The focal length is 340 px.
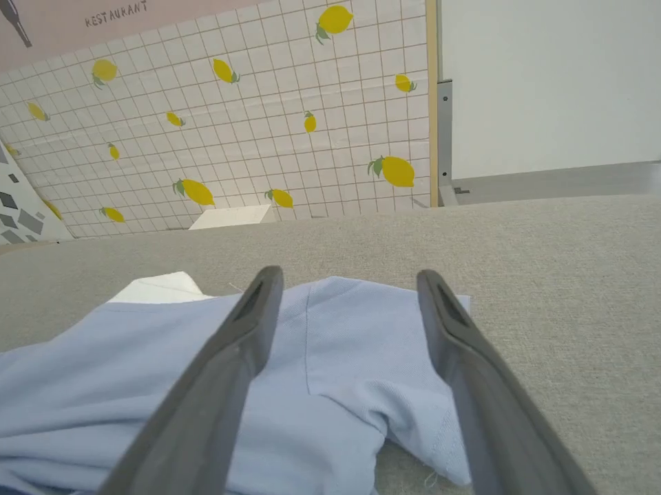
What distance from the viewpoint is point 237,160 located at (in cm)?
93.7

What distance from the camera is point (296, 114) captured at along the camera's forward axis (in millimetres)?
836

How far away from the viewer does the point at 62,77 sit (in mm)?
867

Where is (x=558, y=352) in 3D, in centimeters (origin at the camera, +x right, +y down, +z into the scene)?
(14.8, 6.8, 21.5)

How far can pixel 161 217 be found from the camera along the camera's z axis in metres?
1.10

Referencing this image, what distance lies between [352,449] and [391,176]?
2.621 feet

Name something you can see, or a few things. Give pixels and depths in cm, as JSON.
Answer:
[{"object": "lemon-patterned tiled wall", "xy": [240, 124], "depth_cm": 87.4}]

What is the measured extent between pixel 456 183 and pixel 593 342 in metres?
0.92

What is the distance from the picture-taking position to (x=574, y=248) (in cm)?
29.8

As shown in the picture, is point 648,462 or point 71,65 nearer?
point 648,462

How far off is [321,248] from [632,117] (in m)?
1.04

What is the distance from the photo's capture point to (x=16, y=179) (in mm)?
1090

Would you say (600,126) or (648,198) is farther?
(600,126)

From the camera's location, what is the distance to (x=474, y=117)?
0.94m

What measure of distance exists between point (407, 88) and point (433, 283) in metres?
0.77

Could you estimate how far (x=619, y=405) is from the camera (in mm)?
182

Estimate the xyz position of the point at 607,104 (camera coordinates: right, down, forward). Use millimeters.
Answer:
(745, -386, 869)

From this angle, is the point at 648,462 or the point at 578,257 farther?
the point at 578,257
